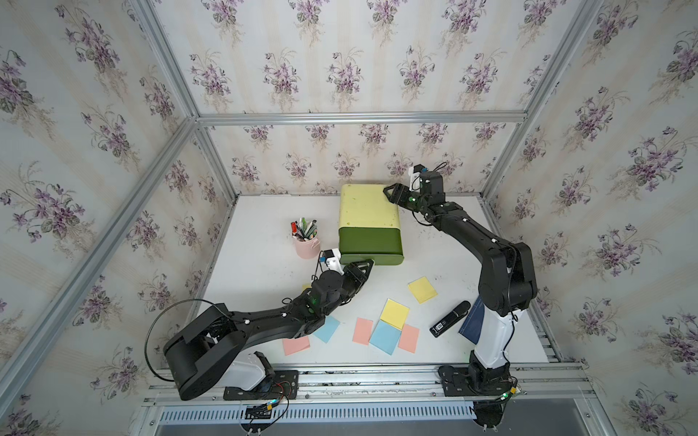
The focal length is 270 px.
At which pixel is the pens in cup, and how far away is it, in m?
(301, 229), 0.981 m
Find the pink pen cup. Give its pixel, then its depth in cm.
(309, 249), 96.2 cm
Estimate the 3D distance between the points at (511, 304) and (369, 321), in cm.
45.4
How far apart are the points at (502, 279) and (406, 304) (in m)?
0.436
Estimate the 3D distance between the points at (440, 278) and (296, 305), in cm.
56.8
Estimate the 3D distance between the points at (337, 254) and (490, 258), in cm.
40.3
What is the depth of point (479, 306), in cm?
88.8
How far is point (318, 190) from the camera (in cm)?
125.6
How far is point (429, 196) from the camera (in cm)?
74.1
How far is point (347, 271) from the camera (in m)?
0.718
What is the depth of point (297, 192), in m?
1.250
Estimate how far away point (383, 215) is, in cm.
86.9
